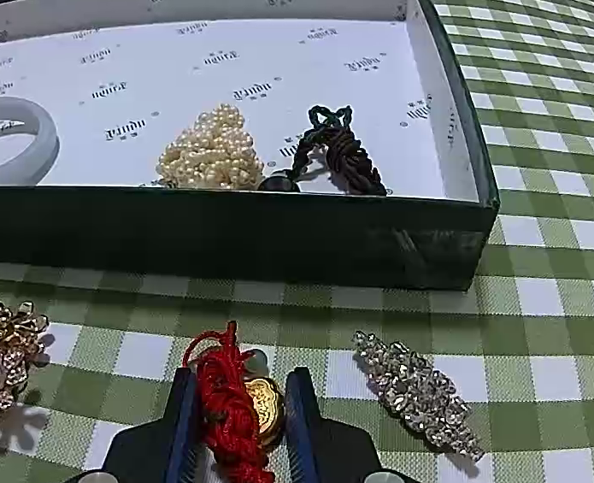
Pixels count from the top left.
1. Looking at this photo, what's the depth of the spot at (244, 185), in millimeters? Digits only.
167
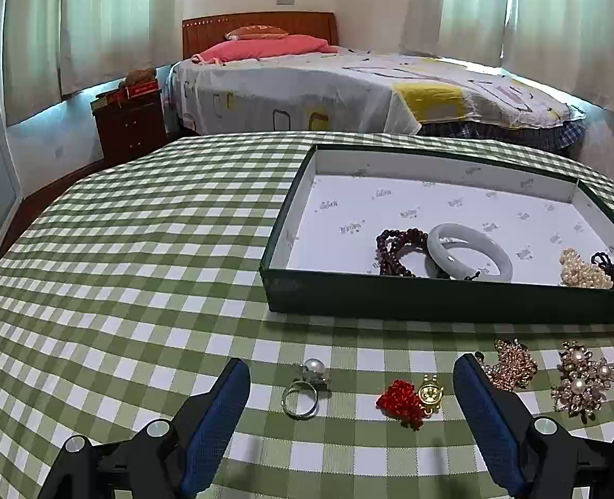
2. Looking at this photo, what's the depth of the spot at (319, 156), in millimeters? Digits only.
341
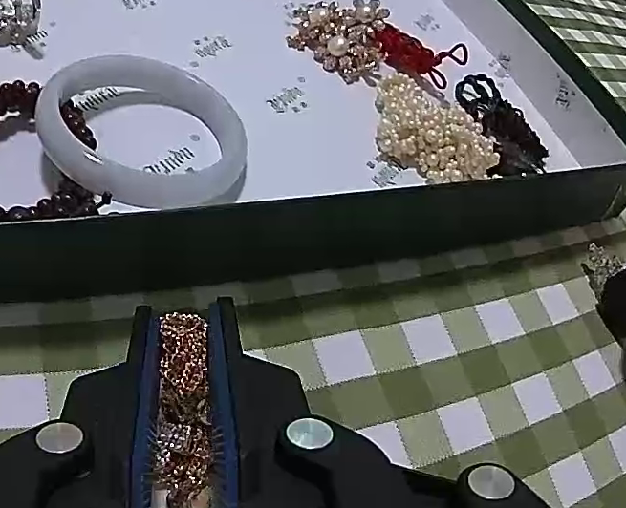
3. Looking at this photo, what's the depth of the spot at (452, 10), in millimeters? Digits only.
309
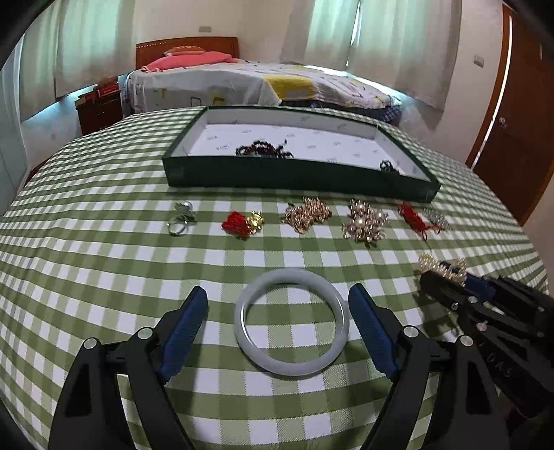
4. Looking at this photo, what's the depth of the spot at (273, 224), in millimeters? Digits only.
180
